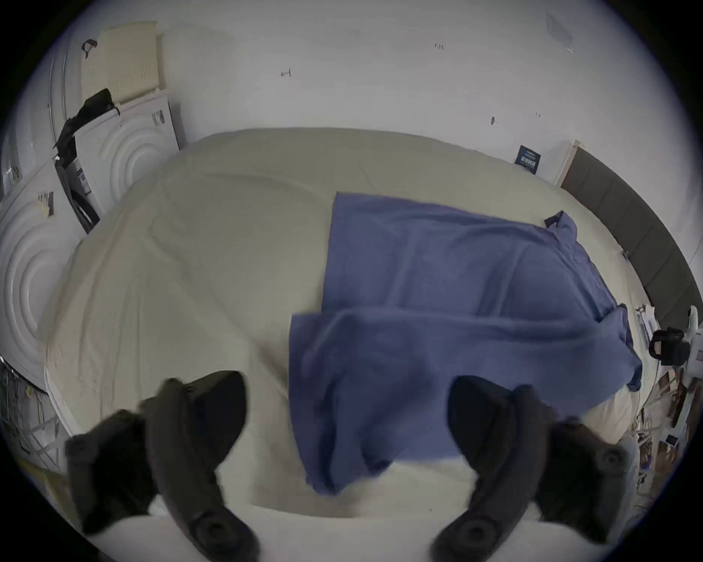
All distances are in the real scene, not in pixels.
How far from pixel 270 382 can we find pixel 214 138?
1.078 m

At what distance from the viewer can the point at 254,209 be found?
295mm

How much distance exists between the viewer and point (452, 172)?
18.38 inches

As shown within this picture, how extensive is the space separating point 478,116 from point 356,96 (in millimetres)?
573

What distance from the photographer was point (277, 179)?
0.359m

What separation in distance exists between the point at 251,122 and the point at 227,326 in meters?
1.054

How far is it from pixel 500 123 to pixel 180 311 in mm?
1310

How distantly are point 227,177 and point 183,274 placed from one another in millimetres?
281

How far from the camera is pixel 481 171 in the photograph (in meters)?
0.528

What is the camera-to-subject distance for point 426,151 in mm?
584

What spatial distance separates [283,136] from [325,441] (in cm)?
83.9

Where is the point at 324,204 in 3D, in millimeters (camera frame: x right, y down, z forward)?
(-41, -117, 307)

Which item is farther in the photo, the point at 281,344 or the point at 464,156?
the point at 464,156

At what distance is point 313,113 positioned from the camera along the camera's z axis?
2.436 ft

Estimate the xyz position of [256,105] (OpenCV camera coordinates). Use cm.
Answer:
(-43.6, -81.4, 69.2)

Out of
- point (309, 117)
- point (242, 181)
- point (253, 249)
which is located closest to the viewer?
point (253, 249)

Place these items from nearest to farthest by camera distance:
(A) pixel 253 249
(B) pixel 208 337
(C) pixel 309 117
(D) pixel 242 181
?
(B) pixel 208 337
(A) pixel 253 249
(D) pixel 242 181
(C) pixel 309 117

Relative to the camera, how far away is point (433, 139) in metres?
0.771

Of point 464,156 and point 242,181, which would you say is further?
point 464,156

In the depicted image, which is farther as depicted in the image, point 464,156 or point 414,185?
point 464,156

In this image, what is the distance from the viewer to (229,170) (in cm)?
40.2

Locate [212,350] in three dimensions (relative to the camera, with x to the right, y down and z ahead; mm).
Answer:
(-128, 64, 162)

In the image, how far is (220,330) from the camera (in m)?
0.175
